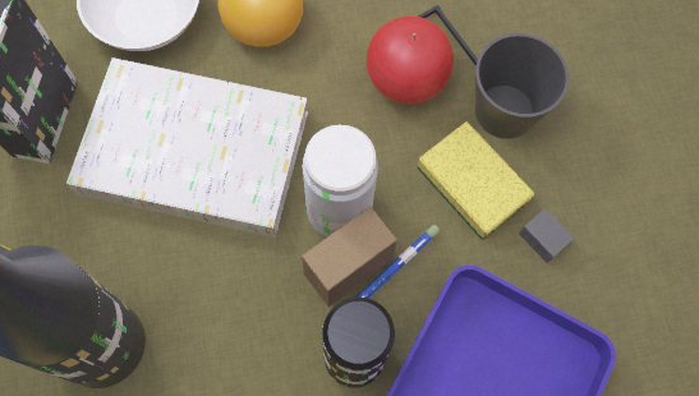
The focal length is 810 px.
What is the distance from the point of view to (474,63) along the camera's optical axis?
81.1 cm

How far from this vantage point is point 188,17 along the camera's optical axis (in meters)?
0.802

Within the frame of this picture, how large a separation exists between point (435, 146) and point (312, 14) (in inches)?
7.75

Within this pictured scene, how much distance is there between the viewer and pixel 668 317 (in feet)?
2.410

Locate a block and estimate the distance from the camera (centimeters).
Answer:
(546, 235), 73.2 centimeters

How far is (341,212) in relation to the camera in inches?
26.43

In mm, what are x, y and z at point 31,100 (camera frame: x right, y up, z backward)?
(-276, 85, -706)

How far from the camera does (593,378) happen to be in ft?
2.339

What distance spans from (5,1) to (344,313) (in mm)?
362

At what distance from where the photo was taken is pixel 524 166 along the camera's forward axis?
77.9 cm

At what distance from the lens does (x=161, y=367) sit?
71.3 cm

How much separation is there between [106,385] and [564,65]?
1.603 ft

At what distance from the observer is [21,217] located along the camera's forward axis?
0.754 m

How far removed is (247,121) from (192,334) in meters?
0.198

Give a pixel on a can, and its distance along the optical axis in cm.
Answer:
(357, 341), 58.9 cm

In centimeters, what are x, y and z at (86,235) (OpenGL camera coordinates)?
(-24.1, -3.4, -75.0)
